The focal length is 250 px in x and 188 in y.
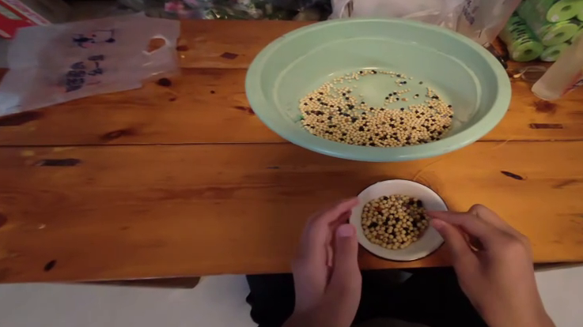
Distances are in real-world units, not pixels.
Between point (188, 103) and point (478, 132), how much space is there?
0.464 m

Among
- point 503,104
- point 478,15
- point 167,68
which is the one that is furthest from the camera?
point 167,68

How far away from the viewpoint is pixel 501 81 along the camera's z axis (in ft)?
0.818

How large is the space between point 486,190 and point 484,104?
0.529 ft

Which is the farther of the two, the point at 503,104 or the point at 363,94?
the point at 363,94

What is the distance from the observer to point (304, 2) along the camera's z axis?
34.91 inches

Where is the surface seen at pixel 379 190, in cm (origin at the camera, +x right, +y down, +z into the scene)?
(10.5, 4.4, 29.5)

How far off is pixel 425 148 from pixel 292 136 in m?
0.145

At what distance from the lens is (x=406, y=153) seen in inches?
9.47

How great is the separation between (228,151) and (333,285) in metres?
0.296

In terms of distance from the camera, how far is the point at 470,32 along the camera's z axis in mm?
386

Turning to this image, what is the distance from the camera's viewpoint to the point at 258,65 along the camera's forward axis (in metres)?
0.348

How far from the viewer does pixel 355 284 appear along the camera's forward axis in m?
0.200

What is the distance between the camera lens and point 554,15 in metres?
0.265

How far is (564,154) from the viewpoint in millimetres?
277

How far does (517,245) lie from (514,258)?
1.1 centimetres

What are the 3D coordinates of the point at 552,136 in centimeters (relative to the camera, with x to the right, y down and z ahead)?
(41.1, -5.2, 29.4)

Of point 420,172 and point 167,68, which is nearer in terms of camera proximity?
point 420,172

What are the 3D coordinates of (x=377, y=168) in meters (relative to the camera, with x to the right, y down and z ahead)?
(0.120, 0.011, 0.344)

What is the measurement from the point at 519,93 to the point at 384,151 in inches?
13.96

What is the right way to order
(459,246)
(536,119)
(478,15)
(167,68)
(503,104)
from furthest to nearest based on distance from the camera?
(167,68) → (478,15) → (536,119) → (503,104) → (459,246)

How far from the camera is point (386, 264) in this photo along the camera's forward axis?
0.961ft

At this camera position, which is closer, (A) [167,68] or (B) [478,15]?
(B) [478,15]
